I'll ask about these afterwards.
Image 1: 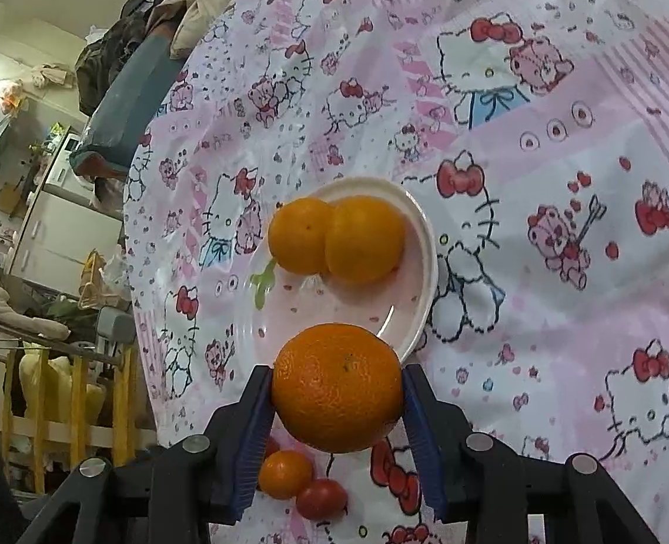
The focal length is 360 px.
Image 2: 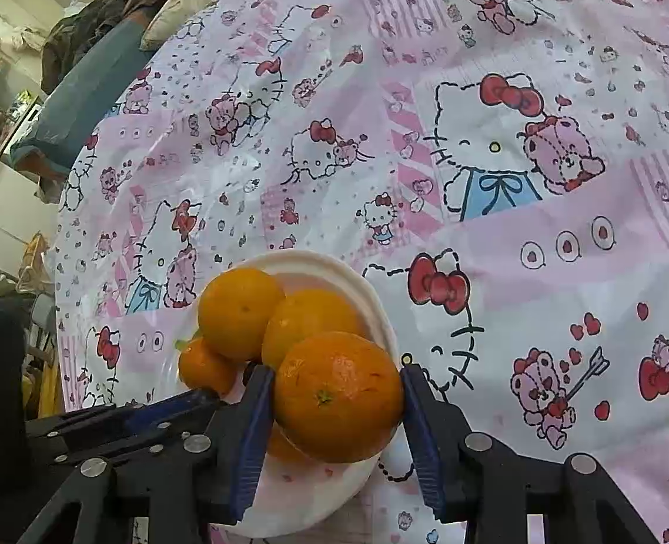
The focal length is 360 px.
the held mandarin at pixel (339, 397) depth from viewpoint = 4 inches
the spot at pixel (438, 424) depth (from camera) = 3 inches
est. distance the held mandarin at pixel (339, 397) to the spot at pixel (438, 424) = 1 inch
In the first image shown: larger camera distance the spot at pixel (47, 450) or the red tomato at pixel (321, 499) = the spot at pixel (47, 450)
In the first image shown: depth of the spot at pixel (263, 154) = 17 inches
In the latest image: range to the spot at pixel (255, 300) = 9 inches
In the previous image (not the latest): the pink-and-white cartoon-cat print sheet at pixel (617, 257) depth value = 6 inches
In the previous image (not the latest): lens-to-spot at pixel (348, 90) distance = 13 inches
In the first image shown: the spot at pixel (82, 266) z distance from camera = 82 inches
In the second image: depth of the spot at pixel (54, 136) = 15 inches
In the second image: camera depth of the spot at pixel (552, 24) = 9 inches
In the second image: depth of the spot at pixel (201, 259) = 12 inches
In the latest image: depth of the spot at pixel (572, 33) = 8 inches
